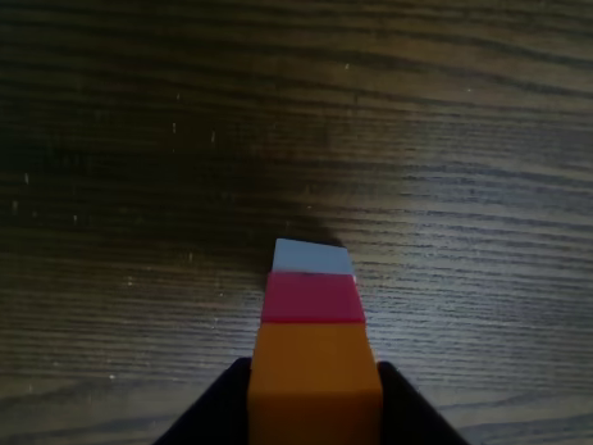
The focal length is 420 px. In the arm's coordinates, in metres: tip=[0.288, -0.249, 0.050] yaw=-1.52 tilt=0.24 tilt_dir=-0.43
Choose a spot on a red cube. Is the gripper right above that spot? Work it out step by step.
Red cube: at (313, 298)
Spot straight below the gripper: (308, 385)
Error right in the picture ≈ 0.003 m
Error up in the picture ≈ 0.013 m
Picture right, in the arm's axes = (cos(yaw), sin(yaw)) = (cos(-1.52), sin(-1.52)) = (0.051, -0.999)
Picture up, in the arm's axes = (-sin(yaw), cos(yaw)) = (0.999, 0.051)
Move = error right × picture right + error up × picture up = 0.003 × (0.051, -0.999) + 0.013 × (0.999, 0.051) = (0.013, -0.002) m
Target = tip + move = (0.288, -0.249) + (0.013, -0.002) = (0.301, -0.251) m
Distance to move = √(0.013² + (-0.002)²) = 0.013 m
Lined up (within 0.02 m)? 0.013 < 0.02, so yes
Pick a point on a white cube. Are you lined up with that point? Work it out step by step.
White cube: at (315, 257)
Spot straight below the gripper: (308, 385)
Error right in the picture ≈ 0.005 m
Error up in the picture ≈ 0.015 m
Picture right, in the arm's axes = (cos(yaw), sin(yaw)) = (cos(-1.52), sin(-1.52)) = (0.051, -0.999)
Picture up, in the arm's axes = (-sin(yaw), cos(yaw)) = (0.999, 0.051)
Move = error right × picture right + error up × picture up = 0.005 × (0.051, -0.999) + 0.015 × (0.999, 0.051) = (0.015, -0.004) m
Target = tip + move = (0.288, -0.249) + (0.015, -0.004) = (0.303, -0.253) m
Distance to move = √(0.015² + (-0.004)²) = 0.016 m
Lined up (within 0.02 m)? 0.016 < 0.02, so yes
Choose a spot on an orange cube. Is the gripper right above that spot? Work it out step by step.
Orange cube: at (313, 384)
Spot straight below the gripper: (308, 385)
Error right in the picture ≈ 0.001 m
Error up in the picture ≈ 0.010 m
Picture right, in the arm's axes = (cos(yaw), sin(yaw)) = (cos(-1.52), sin(-1.52)) = (0.051, -0.999)
Picture up, in the arm's axes = (-sin(yaw), cos(yaw)) = (0.999, 0.051)
Move = error right × picture right + error up × picture up = 0.001 × (0.051, -0.999) + 0.010 × (0.999, 0.051) = (0.010, 0.000) m
Target = tip + move = (0.288, -0.249) + (0.010, 0.000) = (0.298, -0.249) m
Distance to move = √(0.010² + 0.000²) = 0.010 m
Lined up (within 0.02 m)? 0.010 < 0.02, so yes
